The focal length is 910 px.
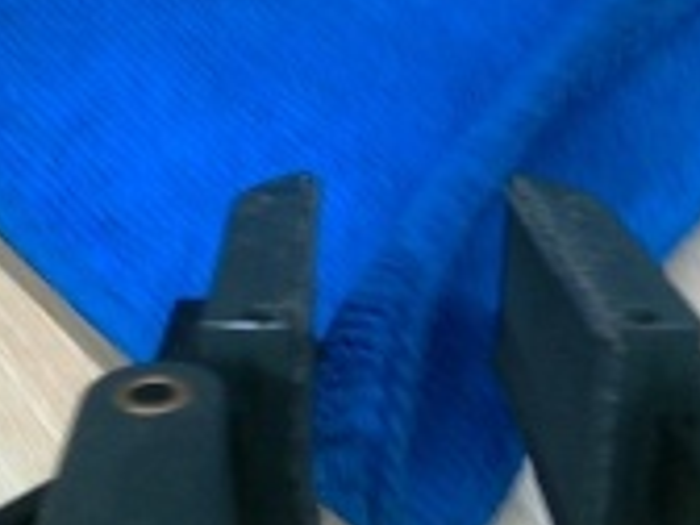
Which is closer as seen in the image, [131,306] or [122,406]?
[122,406]

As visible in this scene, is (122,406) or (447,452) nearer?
(122,406)

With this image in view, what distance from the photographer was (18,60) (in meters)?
0.157

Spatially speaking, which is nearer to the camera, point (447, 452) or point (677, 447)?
point (677, 447)

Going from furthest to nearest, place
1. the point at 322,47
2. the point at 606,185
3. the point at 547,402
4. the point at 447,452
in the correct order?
the point at 322,47, the point at 606,185, the point at 447,452, the point at 547,402

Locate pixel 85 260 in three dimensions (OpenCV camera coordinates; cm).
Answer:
(-4.0, 0.0, 13.7)

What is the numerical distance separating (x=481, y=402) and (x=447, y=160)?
0.127 ft

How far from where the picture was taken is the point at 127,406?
68mm

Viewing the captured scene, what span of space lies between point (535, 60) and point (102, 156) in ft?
0.238

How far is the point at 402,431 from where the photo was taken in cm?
10.8

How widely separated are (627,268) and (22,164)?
0.336 feet

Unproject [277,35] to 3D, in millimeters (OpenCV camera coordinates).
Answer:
(-13, -41, 159)

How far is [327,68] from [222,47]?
0.064 feet

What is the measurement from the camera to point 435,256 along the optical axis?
12.1 cm

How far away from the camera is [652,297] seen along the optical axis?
0.252 ft

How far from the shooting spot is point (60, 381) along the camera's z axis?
5.58 inches

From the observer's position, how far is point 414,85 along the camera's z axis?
15.1 centimetres

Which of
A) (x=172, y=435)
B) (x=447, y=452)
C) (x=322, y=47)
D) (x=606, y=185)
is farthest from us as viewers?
(x=322, y=47)

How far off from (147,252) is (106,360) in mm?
18

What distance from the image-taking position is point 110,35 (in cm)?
15.9

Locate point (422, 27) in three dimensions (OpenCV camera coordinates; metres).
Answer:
(0.013, -0.042, 0.158)

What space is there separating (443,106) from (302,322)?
82mm

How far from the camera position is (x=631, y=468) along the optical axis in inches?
2.99
